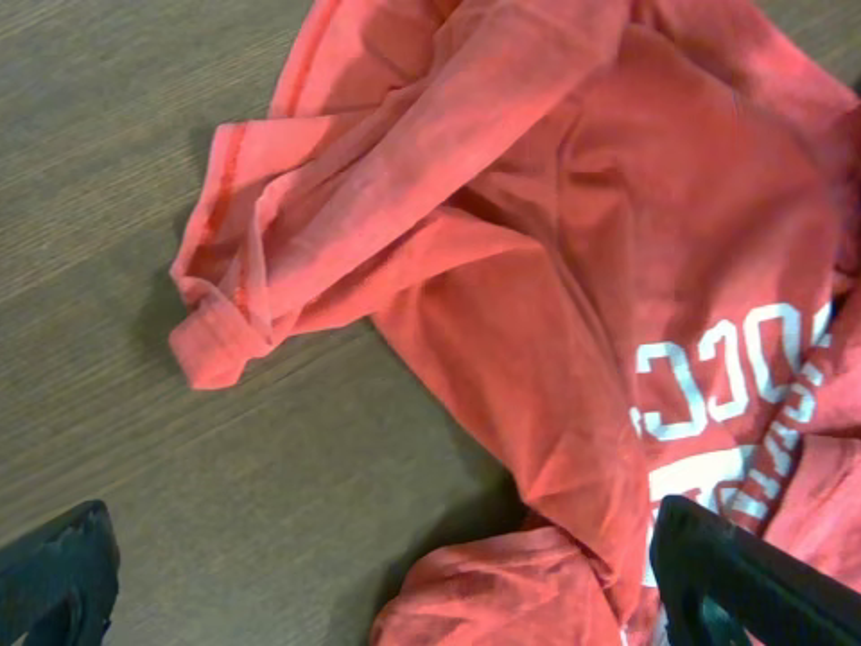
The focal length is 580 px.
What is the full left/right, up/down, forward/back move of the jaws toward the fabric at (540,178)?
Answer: 2.9 inches to the right, 0.4 inches up, 8.5 inches forward.
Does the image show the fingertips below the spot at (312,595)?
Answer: No.
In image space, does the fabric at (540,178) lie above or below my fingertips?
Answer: Above.
